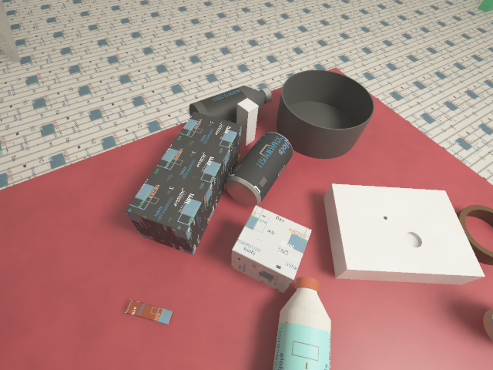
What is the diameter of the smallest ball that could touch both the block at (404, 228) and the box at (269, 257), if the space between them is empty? Roughly 49 millimetres
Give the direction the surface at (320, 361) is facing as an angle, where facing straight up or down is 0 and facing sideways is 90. Roughly 26°
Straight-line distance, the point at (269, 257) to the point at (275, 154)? Roughly 173 millimetres
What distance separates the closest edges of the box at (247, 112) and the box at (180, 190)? Roughly 30 millimetres
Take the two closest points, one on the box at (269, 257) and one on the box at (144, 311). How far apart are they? Roughly 94 millimetres
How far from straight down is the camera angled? Roughly 34°
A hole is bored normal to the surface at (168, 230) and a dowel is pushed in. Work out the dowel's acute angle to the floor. Roughly 1°
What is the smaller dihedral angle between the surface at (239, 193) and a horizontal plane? Roughly 90°
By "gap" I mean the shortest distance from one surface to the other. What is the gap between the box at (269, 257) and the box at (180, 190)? Roughly 58 millimetres
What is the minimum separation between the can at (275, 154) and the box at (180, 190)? Roughly 4 millimetres
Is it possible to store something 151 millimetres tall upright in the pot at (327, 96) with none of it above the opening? No
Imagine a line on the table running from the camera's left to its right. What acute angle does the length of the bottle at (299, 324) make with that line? Roughly 78°
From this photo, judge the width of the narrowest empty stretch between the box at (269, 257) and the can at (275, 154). Roughly 27 millimetres
